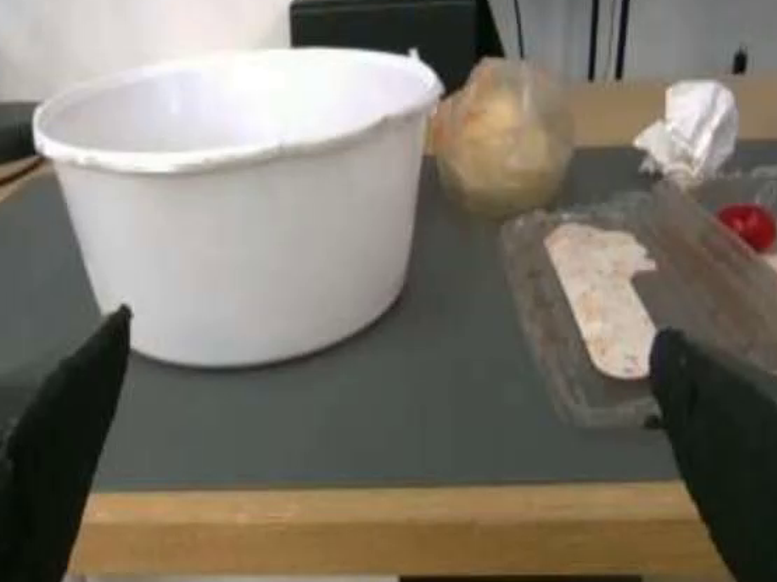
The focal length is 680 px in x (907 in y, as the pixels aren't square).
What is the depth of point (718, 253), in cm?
37.0
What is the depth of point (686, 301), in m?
0.367
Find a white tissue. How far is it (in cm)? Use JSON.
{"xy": [693, 140], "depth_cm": 49.3}
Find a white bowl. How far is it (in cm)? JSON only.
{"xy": [240, 185], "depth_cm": 29.1}
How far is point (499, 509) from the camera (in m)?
0.256
